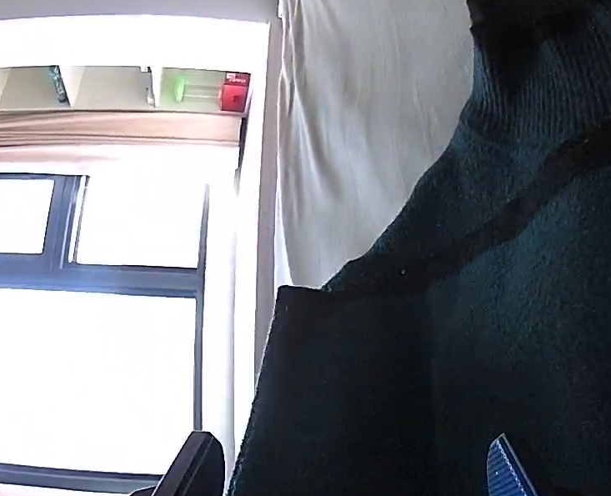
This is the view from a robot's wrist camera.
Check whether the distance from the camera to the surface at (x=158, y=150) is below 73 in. nope
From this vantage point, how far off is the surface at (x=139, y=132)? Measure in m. 2.83 m
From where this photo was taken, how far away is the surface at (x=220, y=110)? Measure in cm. 294 cm
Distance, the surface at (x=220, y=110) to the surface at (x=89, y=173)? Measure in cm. 85 cm
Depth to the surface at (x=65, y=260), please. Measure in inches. 109 in
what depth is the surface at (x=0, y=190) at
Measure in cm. 283 cm
